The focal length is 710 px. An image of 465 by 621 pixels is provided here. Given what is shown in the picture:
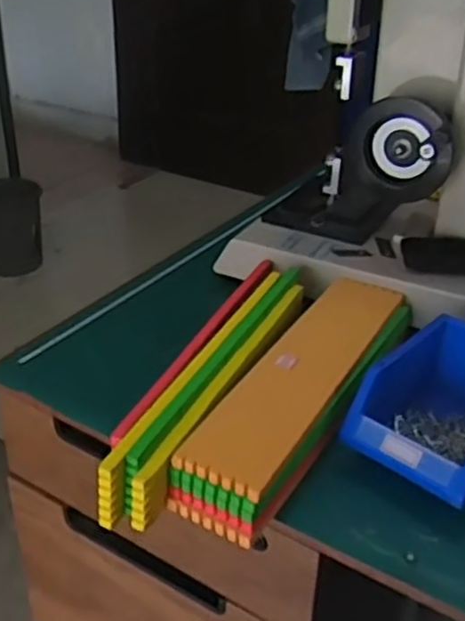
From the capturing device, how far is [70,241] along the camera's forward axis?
2681 millimetres

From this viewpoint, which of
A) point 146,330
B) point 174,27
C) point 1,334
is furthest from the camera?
point 174,27

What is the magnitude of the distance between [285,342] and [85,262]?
2.031 metres

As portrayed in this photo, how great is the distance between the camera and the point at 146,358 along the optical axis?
881mm

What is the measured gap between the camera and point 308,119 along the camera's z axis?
242.1cm

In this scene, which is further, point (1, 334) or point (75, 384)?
point (1, 334)

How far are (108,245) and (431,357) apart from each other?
2.132 m

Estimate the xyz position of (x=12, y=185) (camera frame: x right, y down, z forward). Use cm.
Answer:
(-75.9, -43.1, 242.8)

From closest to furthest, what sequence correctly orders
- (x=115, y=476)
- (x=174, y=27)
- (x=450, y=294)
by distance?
1. (x=115, y=476)
2. (x=450, y=294)
3. (x=174, y=27)

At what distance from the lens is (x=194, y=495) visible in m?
0.599

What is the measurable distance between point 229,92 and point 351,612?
1.986 meters

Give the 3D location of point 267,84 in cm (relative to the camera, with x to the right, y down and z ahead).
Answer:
(12.5, -81.5, 251.0)

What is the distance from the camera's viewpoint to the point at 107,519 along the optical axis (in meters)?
0.591

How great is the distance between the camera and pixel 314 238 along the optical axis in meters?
0.910

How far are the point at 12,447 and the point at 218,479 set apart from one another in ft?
1.164

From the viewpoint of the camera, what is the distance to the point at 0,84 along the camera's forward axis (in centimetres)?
244.1

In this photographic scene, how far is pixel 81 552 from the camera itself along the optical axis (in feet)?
2.743

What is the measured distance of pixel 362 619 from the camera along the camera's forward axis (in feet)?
3.867

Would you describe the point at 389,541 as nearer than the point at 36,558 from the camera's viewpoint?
Yes

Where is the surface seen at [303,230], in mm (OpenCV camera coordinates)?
(95, -107, 946)

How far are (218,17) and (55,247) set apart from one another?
1.050m

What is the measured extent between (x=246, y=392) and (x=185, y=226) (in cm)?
197.7

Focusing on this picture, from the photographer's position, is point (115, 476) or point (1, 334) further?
point (1, 334)
